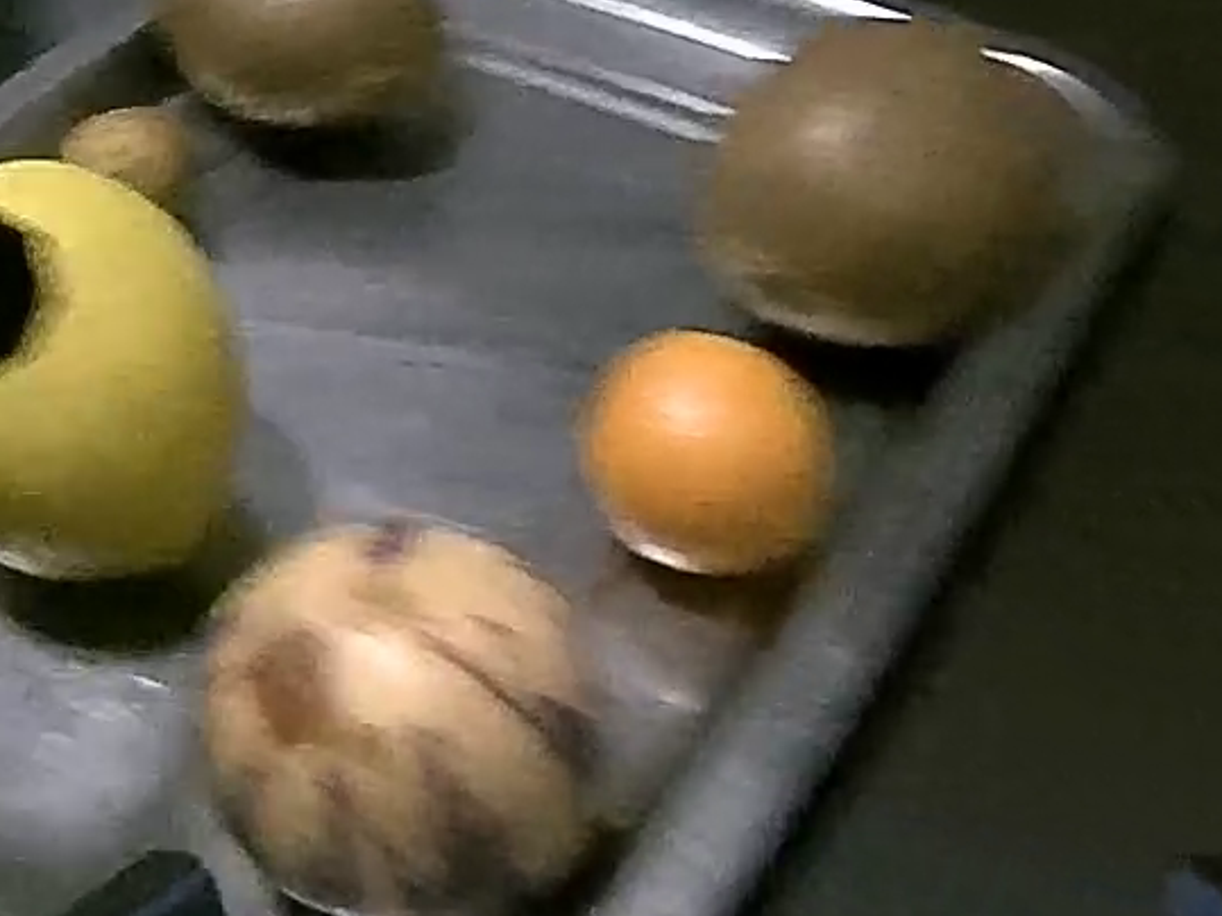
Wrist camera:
Input: For my depth test, please say which of the orange at (703, 452) and the striped melon at (402, 753) is the farther object.
Output: The orange
Input: How wide is the orange at (703, 452), for grasping purposes?
Output: 0.038 m
